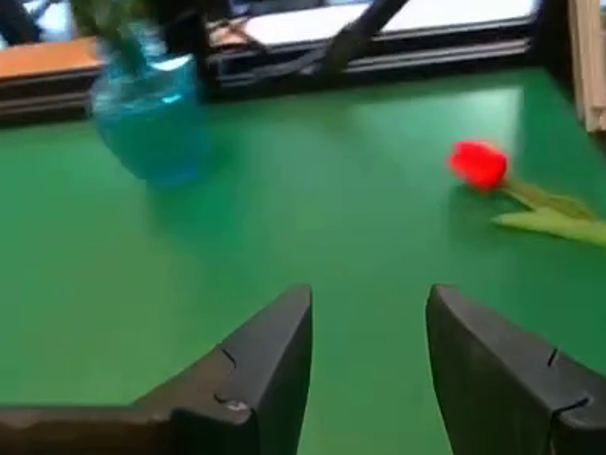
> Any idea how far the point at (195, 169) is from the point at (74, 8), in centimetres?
About 16.5 centimetres.
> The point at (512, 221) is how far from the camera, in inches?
14.8 inches or so.
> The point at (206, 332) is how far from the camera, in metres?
0.355 metres, roughly.
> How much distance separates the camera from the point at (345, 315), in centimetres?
Looks like 34.9 centimetres.
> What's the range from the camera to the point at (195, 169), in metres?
Close to 0.462 metres.
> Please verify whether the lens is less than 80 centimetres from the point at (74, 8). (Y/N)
Y.
